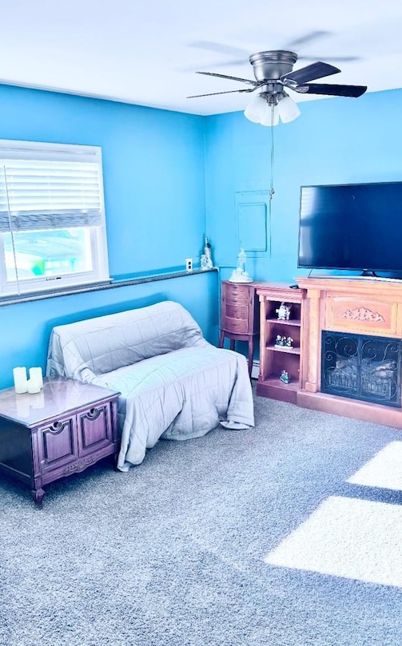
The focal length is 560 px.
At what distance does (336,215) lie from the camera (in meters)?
4.31

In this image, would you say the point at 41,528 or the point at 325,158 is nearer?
the point at 41,528

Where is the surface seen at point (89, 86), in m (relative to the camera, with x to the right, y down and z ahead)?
(-0.75, -1.59, 3.77)

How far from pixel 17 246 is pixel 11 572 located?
212 centimetres

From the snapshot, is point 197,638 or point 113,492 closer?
point 197,638

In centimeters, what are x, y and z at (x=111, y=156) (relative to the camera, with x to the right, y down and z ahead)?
(-70, -131, 439)

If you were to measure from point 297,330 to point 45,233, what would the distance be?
2254 millimetres

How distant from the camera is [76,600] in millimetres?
2325

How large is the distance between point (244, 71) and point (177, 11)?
1.20 metres

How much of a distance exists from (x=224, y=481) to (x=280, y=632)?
47.9 inches

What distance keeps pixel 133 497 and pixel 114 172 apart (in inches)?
100

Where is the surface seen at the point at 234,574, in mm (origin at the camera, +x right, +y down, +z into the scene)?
(148, 1118, 2484)

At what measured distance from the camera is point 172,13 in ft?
7.78

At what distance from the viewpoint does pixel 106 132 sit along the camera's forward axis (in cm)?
433

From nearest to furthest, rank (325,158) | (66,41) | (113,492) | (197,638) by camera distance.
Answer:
(197,638), (66,41), (113,492), (325,158)

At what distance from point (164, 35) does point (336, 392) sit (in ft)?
9.41

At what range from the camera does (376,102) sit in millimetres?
4283

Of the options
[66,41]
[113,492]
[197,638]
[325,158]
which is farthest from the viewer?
[325,158]

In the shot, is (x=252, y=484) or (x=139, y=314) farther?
(x=139, y=314)

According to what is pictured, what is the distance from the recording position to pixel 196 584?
242cm

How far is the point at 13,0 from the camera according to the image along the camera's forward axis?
2.14 m

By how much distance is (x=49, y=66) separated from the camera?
3175 mm

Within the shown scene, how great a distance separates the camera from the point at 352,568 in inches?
99.1
